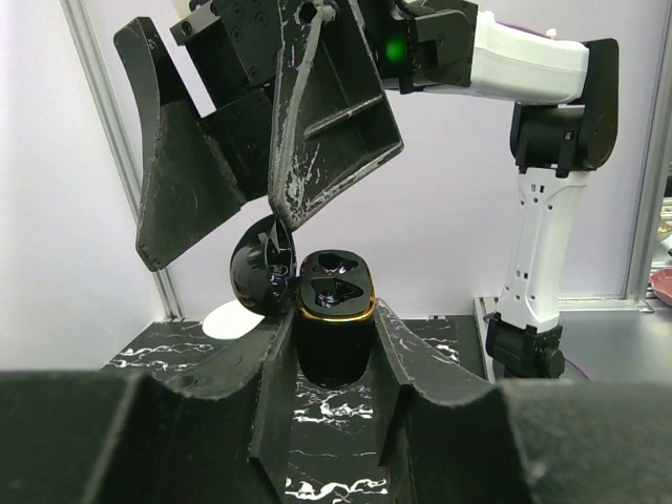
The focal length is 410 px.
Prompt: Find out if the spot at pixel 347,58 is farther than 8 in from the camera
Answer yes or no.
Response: no

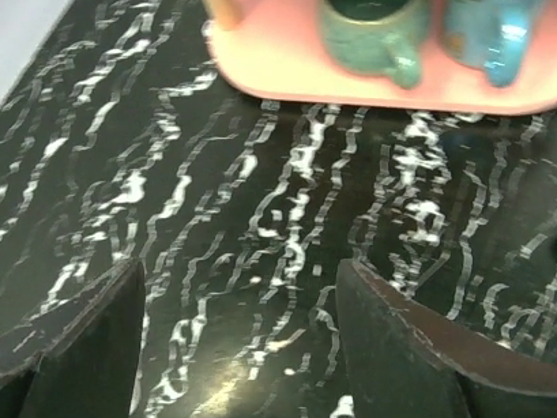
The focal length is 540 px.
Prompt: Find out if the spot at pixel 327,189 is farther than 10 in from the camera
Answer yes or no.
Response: yes

